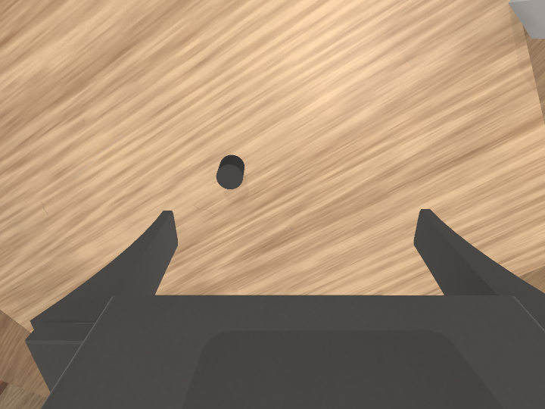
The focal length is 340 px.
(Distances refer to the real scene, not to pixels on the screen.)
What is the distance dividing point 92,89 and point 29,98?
43 mm

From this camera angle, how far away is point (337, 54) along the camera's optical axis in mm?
211

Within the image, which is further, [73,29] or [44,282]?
[44,282]

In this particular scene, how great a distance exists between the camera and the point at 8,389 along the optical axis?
1.614 meters

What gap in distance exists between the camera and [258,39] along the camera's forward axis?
0.677ft

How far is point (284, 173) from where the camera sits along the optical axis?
0.247 meters

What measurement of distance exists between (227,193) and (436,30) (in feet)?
0.570

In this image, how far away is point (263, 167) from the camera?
244 mm

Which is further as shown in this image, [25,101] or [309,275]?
[309,275]

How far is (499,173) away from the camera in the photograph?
250 millimetres

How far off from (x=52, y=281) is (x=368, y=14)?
31.8cm

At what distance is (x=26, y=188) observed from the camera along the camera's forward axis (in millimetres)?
248

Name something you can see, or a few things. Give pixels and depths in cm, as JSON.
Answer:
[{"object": "cap", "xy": [230, 172], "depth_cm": 22.4}]

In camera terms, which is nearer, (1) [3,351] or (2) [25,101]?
(2) [25,101]

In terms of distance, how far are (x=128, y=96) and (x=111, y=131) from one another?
0.028 metres

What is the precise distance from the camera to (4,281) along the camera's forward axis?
0.942ft

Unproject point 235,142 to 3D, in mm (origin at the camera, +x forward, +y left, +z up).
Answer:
(236, 26, 43)

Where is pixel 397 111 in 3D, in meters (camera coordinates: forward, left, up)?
(0.228, -0.085, 0.063)
